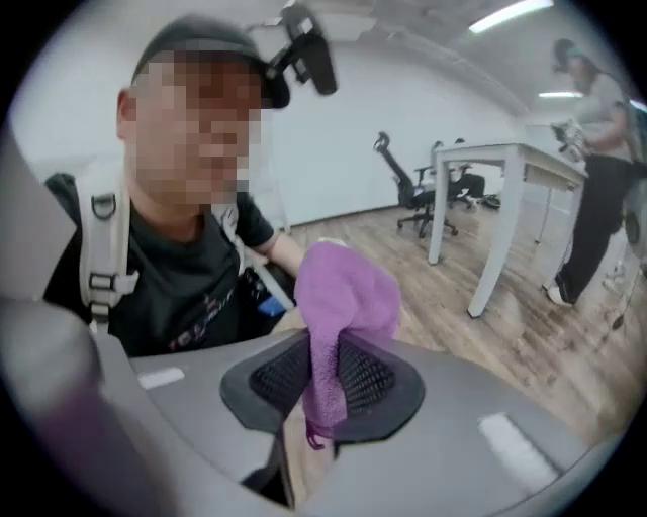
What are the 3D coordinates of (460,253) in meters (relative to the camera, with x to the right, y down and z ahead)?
(0.975, 0.000, 0.918)

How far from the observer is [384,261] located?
1083 millimetres

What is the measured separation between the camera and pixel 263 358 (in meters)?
0.060

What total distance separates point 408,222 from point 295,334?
1808 millimetres

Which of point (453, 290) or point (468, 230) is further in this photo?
point (468, 230)

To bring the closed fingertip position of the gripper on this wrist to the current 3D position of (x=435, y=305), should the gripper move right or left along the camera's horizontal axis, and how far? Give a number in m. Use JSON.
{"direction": "right", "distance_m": 0.547}

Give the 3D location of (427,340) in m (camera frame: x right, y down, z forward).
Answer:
(0.413, 0.362, 0.521)

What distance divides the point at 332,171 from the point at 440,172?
1.743m

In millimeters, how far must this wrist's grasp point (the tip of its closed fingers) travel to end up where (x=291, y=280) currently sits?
343

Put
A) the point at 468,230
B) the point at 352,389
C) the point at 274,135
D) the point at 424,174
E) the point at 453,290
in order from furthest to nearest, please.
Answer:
the point at 274,135 → the point at 424,174 → the point at 468,230 → the point at 453,290 → the point at 352,389

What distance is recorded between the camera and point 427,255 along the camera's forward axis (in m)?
1.009

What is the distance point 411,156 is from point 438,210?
211.2cm

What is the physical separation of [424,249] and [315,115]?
2.270 m

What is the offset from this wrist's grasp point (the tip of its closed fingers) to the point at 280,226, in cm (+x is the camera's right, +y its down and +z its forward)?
(-72.5, -47.7, 219.1)

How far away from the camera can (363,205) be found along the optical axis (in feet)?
8.012

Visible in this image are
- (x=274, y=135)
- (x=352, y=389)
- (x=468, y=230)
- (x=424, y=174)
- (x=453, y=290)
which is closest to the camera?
(x=352, y=389)

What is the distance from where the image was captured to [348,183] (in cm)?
225.3

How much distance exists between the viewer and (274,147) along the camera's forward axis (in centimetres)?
185.3

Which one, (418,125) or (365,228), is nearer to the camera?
(365,228)

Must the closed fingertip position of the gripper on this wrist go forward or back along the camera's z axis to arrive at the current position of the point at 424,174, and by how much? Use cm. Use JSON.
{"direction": "forward", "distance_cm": 130.4}

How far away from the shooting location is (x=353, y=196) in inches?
92.61

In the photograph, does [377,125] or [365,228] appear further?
[377,125]

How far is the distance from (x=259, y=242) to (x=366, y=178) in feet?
7.737

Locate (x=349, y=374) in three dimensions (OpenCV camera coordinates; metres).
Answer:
(0.014, 0.077, 0.082)

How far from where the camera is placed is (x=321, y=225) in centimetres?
213.5

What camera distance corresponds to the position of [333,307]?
0.324ft

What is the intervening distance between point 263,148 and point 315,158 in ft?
2.521
